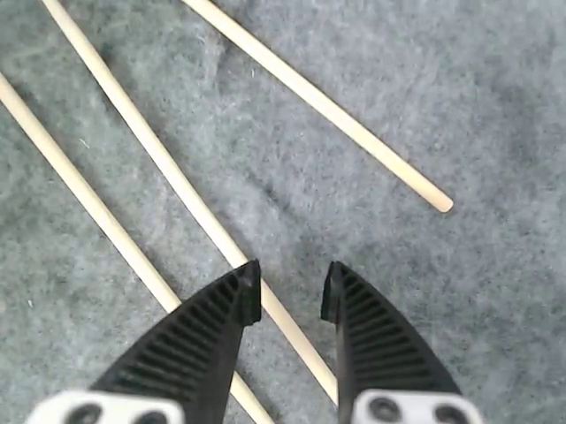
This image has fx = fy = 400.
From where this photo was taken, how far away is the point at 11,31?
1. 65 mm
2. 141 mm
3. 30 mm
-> 2
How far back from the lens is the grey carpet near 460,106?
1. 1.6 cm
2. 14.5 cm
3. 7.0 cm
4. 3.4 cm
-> 2
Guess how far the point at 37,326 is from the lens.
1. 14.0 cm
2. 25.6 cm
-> 1
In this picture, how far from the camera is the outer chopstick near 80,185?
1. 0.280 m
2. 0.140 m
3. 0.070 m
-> 2
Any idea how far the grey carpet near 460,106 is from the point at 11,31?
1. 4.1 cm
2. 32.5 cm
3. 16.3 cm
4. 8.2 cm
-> 3
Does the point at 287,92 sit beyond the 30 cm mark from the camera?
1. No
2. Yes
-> 1
